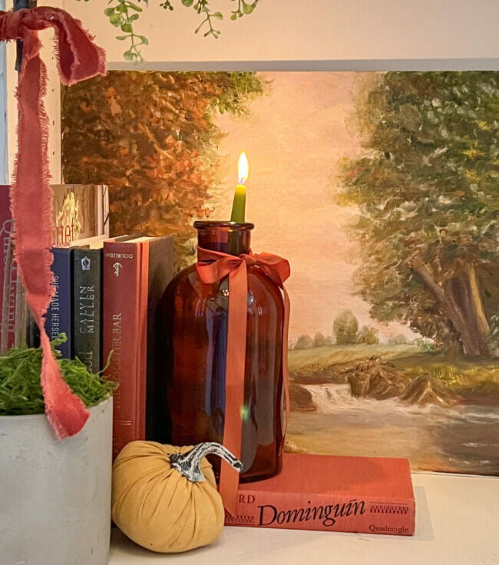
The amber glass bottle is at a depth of 3.9 ft.
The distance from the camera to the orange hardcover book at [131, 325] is 3.8 ft.
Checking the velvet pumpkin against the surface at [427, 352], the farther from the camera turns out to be the surface at [427, 352].
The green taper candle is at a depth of 3.9 ft.
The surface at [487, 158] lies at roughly 4.2 ft from the camera.
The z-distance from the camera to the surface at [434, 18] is 4.2 ft.
